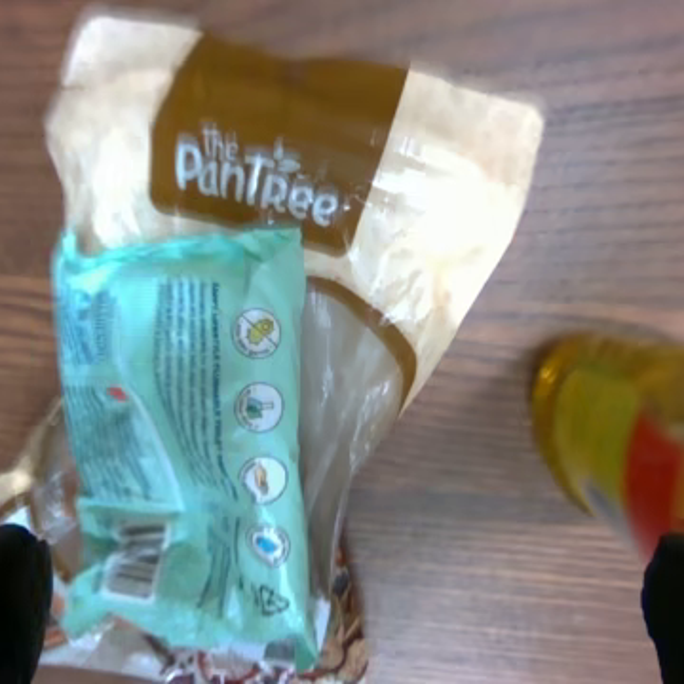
Measured in the wrist cam image, the brown PanTree pouch located at <213, 135>'s vertical distance from the end effector's aim line is 1.9 inches up.
The horizontal and vertical correction to target the teal packet located at <179, 306> is 1.6 inches to the left and 0.4 inches up.
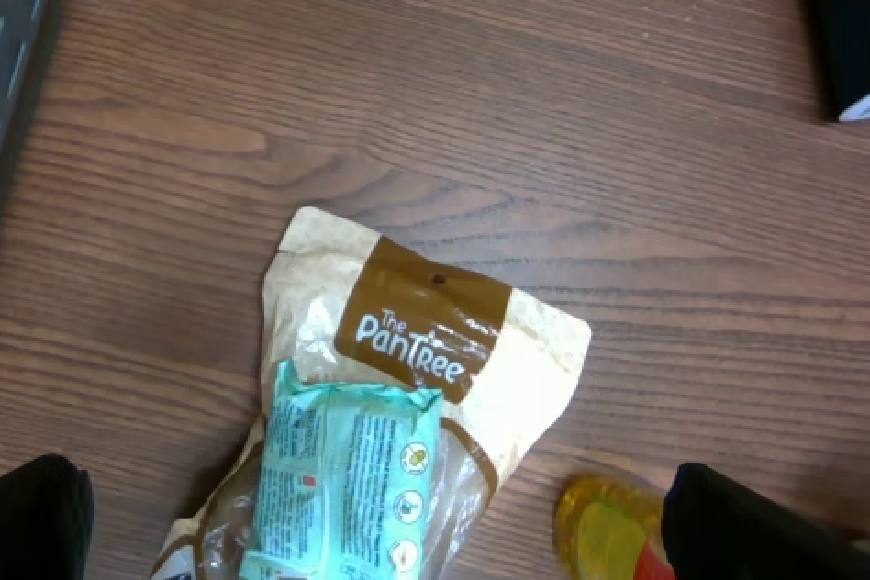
Measured in the wrist cam image, the yellow bottle located at <608, 524>'s vertical distance from the end effector's aim line is 5.6 inches down.
The horizontal and vertical correction to target the teal packet located at <342, 505> is 0.4 inches to the left and 4.6 inches down.
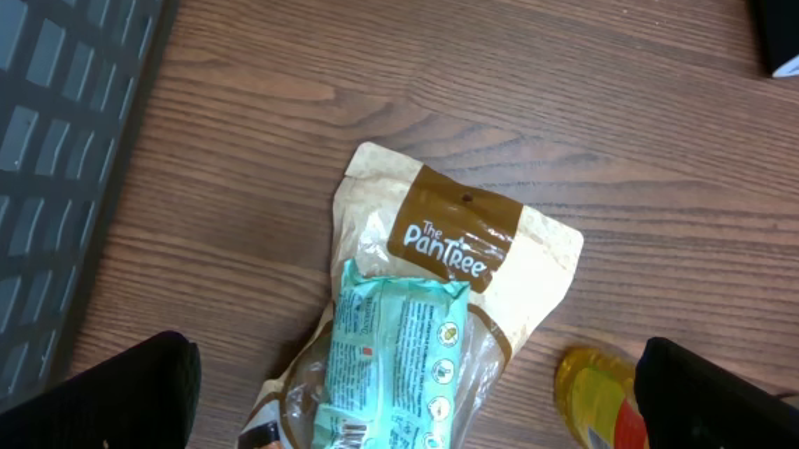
Measured in the wrist cam image, the teal packet located at <391, 376>'s vertical distance from the end effector's aim line is 4.7 inches down.
The horizontal and vertical correction to target the yellow bottle located at <596, 376> is 4.4 inches to the right and 5.5 inches down.
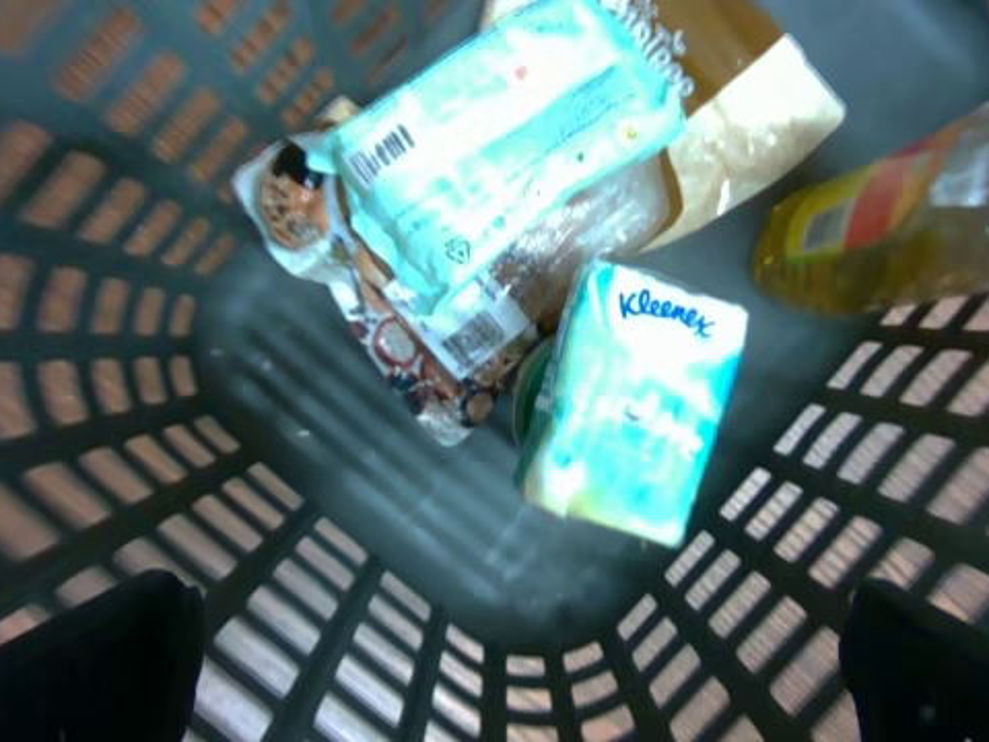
Measured in the wrist cam image, the yellow bottle located at <981, 207>'s vertical distance from the end effector's aim line is 1.3 inches up.
